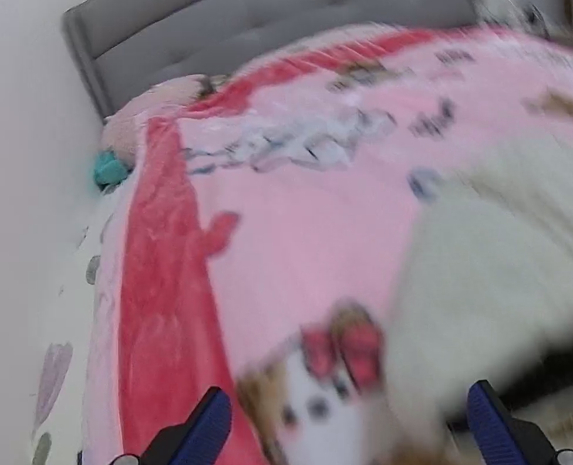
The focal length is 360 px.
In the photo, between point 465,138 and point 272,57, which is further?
point 272,57

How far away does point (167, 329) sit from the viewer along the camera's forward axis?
1.125 feet

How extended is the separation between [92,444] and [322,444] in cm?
24.1

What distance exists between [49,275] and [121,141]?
50.4 cm

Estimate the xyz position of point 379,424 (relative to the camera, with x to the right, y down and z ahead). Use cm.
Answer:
(5.6, 12.1, 19.9)

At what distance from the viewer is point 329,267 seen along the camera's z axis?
0.331m

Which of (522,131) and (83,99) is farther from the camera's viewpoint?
(83,99)

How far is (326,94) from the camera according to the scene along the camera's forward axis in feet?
2.509

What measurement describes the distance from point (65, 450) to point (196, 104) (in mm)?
893

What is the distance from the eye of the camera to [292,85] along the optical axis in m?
0.874

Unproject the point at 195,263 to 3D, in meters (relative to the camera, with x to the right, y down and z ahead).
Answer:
(-0.107, 0.033, 0.412)

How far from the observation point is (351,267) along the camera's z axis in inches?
12.56

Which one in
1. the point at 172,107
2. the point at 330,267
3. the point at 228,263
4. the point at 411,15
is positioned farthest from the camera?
the point at 411,15

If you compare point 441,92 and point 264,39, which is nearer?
point 441,92

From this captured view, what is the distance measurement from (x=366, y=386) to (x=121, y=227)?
462mm

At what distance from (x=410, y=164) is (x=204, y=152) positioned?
0.439 m

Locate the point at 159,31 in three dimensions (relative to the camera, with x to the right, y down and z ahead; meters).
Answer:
(-0.499, -0.767, 1.151)

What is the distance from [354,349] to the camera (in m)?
0.250

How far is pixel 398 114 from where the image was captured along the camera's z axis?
1.844ft

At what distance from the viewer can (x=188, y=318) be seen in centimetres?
34.2

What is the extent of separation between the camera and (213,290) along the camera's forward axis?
0.364 meters

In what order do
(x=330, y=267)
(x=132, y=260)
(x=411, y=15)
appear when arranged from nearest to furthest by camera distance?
(x=330, y=267) → (x=132, y=260) → (x=411, y=15)

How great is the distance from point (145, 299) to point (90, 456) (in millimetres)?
188
